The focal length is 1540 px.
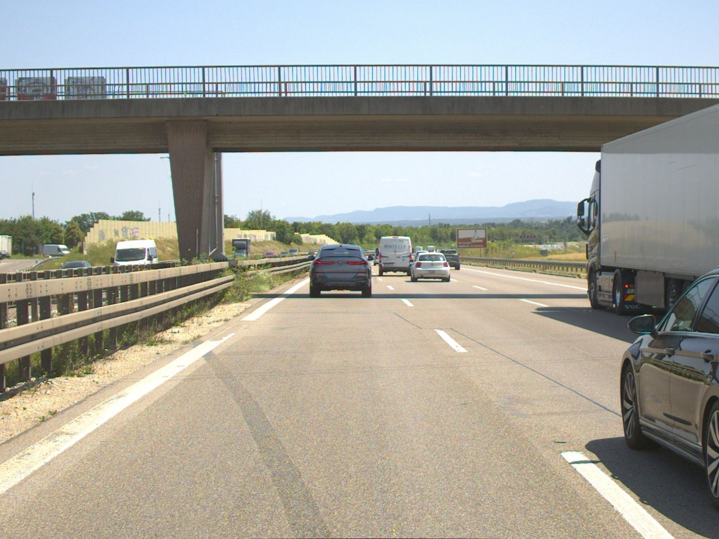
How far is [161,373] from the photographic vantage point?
19.4m

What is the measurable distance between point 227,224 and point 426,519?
50432 mm

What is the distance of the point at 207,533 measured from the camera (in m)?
8.52

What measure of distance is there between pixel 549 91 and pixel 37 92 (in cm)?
2171

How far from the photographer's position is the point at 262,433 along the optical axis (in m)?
13.1

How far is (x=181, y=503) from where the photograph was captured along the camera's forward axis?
31.2ft

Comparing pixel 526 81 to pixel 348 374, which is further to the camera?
pixel 526 81

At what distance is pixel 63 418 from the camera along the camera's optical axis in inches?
562

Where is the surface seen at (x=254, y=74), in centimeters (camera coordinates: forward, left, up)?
(4858, 330, 612)

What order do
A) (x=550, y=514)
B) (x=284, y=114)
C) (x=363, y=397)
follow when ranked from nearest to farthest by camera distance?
(x=550, y=514) < (x=363, y=397) < (x=284, y=114)

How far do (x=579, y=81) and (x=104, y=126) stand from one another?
15.2 m

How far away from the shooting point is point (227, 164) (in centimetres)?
5876

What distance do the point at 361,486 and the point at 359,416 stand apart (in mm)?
4343

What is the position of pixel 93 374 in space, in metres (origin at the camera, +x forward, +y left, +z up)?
(18.54, 3.20, -1.25)

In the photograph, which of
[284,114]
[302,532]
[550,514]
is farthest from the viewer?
[284,114]

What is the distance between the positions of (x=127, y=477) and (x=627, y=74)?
4006 centimetres

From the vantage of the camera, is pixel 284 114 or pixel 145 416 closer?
pixel 145 416

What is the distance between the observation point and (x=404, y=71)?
4857 centimetres

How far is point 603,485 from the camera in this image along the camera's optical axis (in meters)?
10.2

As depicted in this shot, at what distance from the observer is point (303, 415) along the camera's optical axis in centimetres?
1453

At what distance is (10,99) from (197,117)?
5972 millimetres

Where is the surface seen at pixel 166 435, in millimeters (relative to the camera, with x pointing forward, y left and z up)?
(12981, 1621, -1387)

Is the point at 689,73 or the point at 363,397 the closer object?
the point at 363,397
